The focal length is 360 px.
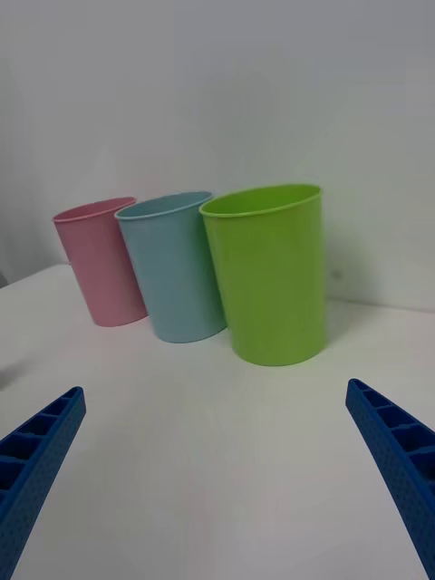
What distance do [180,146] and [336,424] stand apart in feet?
1.70

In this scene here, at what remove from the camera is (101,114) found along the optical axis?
72.3 cm

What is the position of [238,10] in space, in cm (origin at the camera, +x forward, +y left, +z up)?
(47.1, -3.3, 37.8)

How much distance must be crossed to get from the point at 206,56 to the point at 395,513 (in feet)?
2.01

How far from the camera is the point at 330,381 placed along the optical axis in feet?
1.46

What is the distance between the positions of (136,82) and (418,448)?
696 mm

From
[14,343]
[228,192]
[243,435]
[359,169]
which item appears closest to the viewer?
[243,435]

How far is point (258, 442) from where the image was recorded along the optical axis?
38.9 cm

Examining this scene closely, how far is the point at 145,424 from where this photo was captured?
0.45 m

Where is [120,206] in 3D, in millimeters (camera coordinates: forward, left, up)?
(705, 184, 172)

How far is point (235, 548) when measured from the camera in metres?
0.30

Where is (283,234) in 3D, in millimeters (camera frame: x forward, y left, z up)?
(399, -78, 65)

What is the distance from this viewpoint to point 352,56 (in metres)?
0.42

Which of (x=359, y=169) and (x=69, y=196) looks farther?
(x=69, y=196)

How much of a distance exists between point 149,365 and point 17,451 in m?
0.44

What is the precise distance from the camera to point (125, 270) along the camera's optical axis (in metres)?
0.65

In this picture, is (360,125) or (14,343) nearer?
(360,125)

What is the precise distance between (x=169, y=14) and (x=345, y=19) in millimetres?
271

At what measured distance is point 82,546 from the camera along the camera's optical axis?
33.1 cm

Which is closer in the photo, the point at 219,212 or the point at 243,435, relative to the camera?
the point at 243,435

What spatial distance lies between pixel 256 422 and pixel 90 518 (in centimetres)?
19.9

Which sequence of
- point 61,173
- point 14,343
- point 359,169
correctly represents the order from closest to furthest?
1. point 359,169
2. point 14,343
3. point 61,173

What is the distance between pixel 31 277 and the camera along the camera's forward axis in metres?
1.07
